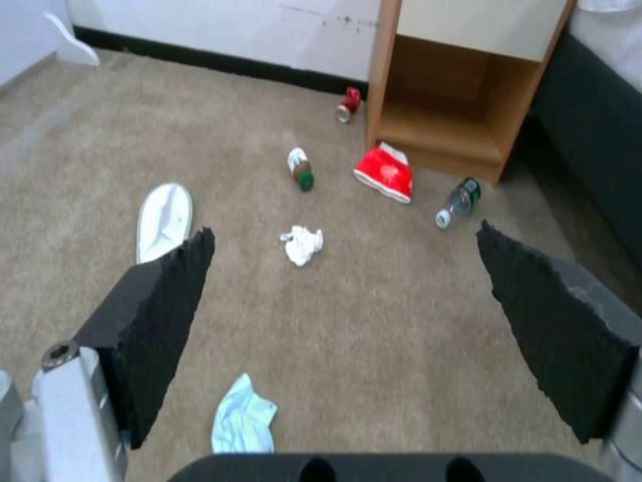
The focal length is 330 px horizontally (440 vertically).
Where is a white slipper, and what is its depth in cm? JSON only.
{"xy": [166, 209], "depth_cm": 70.9}
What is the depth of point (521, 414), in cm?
56.8
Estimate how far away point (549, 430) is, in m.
0.56
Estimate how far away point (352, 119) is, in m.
1.10
